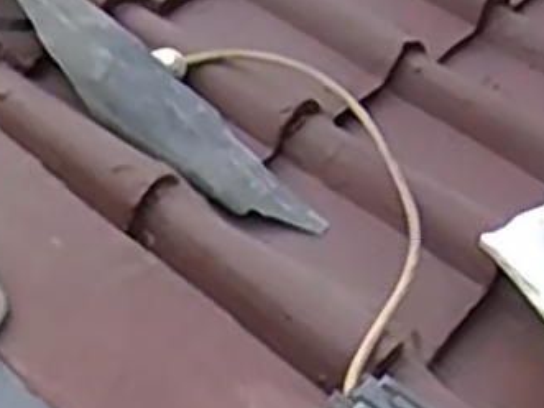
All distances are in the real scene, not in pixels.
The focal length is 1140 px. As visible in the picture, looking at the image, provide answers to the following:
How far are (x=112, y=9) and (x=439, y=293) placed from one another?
1.462 ft

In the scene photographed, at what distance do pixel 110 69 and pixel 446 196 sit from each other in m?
0.32

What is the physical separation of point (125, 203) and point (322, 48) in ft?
1.13

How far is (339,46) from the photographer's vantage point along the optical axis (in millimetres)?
1205

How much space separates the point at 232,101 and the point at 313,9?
0.22m

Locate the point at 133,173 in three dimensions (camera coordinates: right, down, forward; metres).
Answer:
(-0.115, -0.025, 0.948)

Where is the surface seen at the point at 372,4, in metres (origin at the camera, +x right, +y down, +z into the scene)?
(0.111, -0.221, 1.262)

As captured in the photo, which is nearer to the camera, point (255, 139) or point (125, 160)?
point (125, 160)

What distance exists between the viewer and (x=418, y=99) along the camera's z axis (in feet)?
3.84

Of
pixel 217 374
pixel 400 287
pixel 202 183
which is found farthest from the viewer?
pixel 202 183

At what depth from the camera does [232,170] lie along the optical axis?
1.01 metres

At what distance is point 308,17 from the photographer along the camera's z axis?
123.4cm

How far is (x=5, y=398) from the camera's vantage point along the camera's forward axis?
75.5 centimetres

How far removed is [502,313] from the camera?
96.3cm

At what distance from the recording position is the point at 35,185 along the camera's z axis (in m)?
0.84

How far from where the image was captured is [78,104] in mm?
1032

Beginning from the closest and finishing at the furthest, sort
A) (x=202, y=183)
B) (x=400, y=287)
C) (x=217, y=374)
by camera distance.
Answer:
(x=217, y=374)
(x=400, y=287)
(x=202, y=183)

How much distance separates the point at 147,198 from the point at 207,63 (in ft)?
0.68

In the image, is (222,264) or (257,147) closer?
(222,264)

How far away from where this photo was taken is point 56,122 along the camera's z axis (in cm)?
98.4

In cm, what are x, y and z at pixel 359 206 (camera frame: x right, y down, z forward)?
(7.7, 0.2, 101.5)

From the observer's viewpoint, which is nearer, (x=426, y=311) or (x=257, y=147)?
(x=426, y=311)

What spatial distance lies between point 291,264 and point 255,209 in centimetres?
7.2
